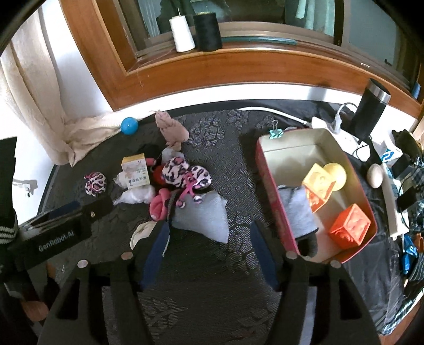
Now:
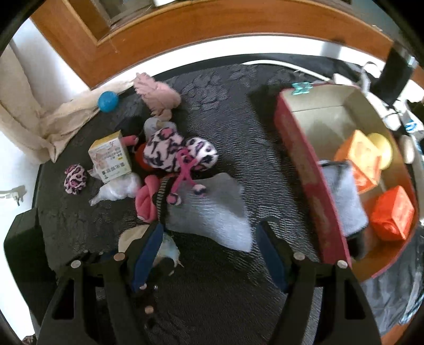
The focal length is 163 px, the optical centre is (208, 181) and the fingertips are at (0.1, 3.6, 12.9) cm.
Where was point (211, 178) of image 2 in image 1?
[205, 194]
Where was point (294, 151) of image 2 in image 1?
[264, 180]
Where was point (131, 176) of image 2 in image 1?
[149, 187]
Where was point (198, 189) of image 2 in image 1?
[197, 199]
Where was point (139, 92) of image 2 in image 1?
[159, 126]
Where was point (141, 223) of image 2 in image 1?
[152, 220]
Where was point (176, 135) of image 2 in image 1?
[185, 163]
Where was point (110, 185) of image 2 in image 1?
[132, 191]
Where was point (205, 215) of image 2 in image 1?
[199, 219]
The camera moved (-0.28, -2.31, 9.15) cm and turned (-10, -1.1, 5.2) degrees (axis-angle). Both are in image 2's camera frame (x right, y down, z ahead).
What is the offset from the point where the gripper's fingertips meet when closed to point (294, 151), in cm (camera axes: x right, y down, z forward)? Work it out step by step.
Same point in image 1: (264, 180)
Lens distortion: too large to triangulate
Depth by eye ≈ 17.7 cm
Right of the camera ≈ 10.5 cm
Down from the camera ≈ -3.6 cm
Offset = (right, down, depth) − fingertips = (10.5, -3.6, 17.7) − (0.1, 3.6, 12.9) = (10.4, -7.2, 4.8) cm
If I closed now, would that point be between the fingertips? no
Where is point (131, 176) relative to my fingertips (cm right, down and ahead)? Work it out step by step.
Same point in image 1: (149, 187)
Lens distortion: too large to triangulate
Depth by eye ≈ 20.0 cm
Right of the camera ≈ -10.2 cm
Down from the camera ≈ -0.6 cm
Offset = (right, down, depth) − fingertips = (-10.2, -0.6, 20.0) − (0.1, 3.6, 12.9) = (-10.3, -4.2, 7.1) cm
If I closed now, would that point be between the fingertips? no
